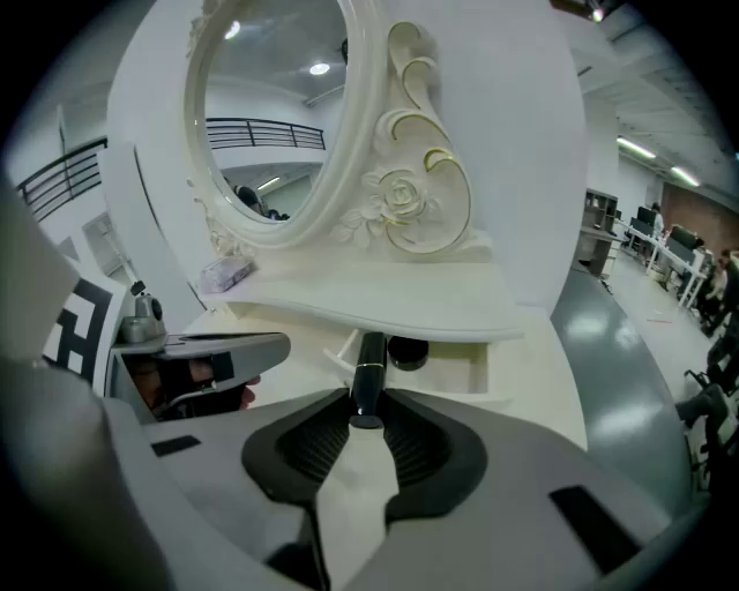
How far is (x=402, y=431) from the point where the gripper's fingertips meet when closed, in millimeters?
39

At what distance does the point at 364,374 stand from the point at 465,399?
0.074m

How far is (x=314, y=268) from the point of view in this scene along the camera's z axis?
1.095ft

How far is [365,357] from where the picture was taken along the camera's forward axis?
0.122m

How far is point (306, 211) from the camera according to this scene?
0.248 metres

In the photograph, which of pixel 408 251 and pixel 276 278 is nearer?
pixel 408 251

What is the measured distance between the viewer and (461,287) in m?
0.184

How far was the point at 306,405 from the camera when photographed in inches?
3.11

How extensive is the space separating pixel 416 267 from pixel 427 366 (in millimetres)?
137

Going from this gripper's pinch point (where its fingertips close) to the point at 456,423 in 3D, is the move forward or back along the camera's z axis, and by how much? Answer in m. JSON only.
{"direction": "back", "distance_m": 0.046}

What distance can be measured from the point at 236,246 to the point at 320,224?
1.016 ft

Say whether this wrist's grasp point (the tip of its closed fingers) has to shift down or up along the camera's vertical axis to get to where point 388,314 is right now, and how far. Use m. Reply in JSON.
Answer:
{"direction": "up", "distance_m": 0.042}

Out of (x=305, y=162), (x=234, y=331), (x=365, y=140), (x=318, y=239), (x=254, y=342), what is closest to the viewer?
(x=254, y=342)

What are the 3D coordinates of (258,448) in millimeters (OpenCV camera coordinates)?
(-38, 50, 43)

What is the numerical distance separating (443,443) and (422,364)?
14.4 cm

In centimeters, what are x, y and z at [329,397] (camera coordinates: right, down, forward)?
(-2.3, 5.5, 9.3)

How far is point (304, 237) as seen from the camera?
284 mm

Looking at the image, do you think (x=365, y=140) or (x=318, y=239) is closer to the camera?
(x=365, y=140)

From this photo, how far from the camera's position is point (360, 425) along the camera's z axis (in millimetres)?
99

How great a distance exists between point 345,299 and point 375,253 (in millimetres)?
102

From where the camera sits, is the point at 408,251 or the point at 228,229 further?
the point at 228,229

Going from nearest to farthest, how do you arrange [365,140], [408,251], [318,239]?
[365,140]
[408,251]
[318,239]

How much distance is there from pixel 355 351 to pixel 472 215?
0.211 meters

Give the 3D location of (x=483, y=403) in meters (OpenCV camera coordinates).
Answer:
(0.080, 0.071, 0.102)

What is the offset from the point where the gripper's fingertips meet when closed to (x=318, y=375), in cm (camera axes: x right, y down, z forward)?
(-6.7, 5.1, 12.7)

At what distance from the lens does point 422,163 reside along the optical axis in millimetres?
170

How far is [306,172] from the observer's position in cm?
404.6
